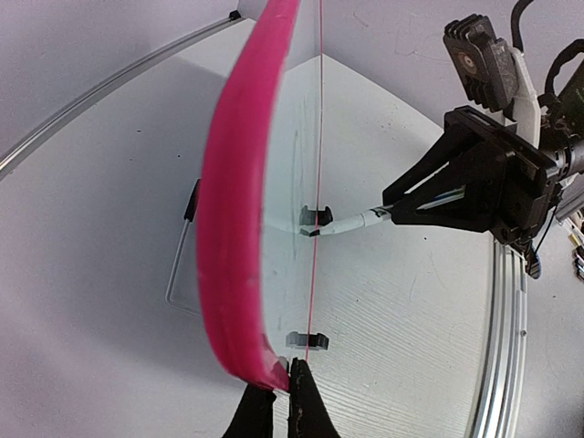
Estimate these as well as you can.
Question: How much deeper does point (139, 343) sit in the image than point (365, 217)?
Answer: Point (139, 343) is 6.9 cm farther back.

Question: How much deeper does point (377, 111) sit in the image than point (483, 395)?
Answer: Point (377, 111) is 26.7 cm farther back.

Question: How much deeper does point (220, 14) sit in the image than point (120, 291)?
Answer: Point (220, 14) is 36.2 cm farther back.

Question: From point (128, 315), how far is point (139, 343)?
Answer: Somewhere around 3.1 cm.

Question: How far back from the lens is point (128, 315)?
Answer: I'd estimate 27.1 cm.

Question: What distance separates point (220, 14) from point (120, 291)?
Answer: Estimated: 67.2 cm.

